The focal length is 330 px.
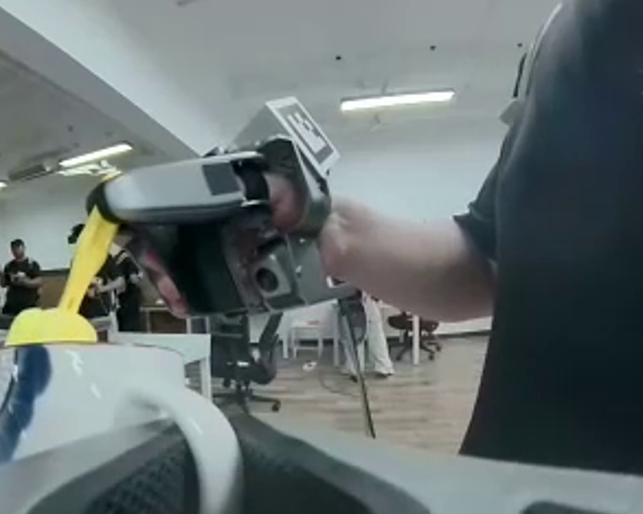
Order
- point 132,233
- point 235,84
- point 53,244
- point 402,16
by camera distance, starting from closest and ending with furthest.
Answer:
1. point 132,233
2. point 402,16
3. point 235,84
4. point 53,244

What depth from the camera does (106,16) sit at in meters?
1.062

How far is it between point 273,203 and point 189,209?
0.223 feet

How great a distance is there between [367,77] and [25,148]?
419.1 centimetres

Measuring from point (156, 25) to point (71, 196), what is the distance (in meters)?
3.480

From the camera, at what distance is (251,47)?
245.9 centimetres

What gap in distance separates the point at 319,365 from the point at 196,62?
10.103 feet

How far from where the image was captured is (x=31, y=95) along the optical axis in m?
2.154

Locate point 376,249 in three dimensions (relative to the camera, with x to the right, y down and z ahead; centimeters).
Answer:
(4.7, -0.6, 29.0)

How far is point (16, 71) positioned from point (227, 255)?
3.301 metres

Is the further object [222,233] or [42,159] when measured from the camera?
[42,159]

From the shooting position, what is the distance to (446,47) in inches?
109.07

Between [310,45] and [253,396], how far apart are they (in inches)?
115.13

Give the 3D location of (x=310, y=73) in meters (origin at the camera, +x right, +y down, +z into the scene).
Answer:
(-0.029, -1.734, 2.963)

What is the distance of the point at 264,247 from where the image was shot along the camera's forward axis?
0.224m

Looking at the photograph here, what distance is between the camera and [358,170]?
13.154 feet

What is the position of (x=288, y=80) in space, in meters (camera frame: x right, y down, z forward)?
(-0.244, -1.711, 3.005)

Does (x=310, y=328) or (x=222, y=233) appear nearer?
(x=222, y=233)

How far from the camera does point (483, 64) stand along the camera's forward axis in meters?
3.029

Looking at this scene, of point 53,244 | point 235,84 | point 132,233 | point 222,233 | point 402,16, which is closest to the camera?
point 132,233

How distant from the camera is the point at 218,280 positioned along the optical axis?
21.6cm

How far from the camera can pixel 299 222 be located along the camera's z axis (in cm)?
21.9

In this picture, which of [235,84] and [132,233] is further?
[235,84]
